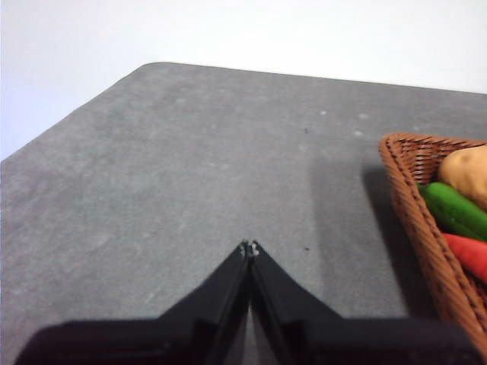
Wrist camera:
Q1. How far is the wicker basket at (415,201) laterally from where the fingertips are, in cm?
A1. Right: 12.7 centimetres.

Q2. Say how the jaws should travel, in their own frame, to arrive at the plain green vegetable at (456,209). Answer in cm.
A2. Right: 18.4 centimetres, down: 6.0 centimetres, forward: 17.7 centimetres.

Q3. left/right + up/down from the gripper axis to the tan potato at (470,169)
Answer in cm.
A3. Right: 20.7 centimetres, down: 3.1 centimetres.

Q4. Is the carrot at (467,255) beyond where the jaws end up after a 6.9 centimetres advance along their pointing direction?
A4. Yes.

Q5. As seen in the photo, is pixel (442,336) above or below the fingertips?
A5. Below.

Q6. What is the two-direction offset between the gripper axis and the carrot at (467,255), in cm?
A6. Right: 17.1 centimetres, down: 7.9 centimetres.

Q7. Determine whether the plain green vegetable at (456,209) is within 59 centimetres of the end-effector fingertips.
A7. Yes.

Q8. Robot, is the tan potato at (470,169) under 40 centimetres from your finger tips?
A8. Yes.

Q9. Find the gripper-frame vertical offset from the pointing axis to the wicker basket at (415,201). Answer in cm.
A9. Down: 3.6 centimetres.

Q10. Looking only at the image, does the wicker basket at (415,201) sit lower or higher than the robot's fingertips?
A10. Higher.

